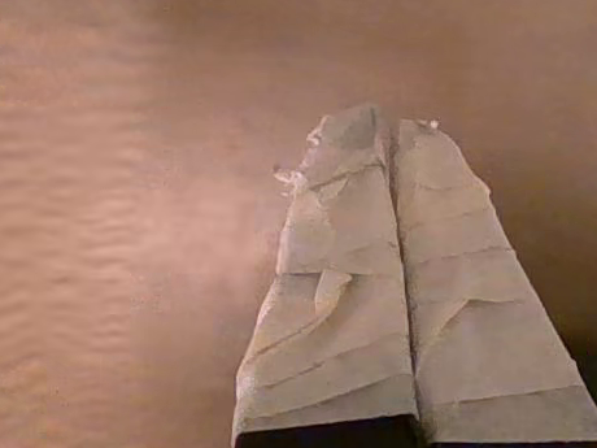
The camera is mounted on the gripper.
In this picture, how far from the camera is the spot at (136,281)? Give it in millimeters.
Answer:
671 millimeters, roughly.
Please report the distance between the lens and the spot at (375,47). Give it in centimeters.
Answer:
59.9 centimeters.
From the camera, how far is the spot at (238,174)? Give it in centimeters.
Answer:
Roughly 63.6 centimeters.
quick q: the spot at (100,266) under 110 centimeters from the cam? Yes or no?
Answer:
yes
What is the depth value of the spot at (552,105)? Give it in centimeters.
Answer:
It's roughly 64.2 centimeters from the lens.
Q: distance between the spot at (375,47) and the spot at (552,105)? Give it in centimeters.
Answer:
It comes to 15.0 centimeters.
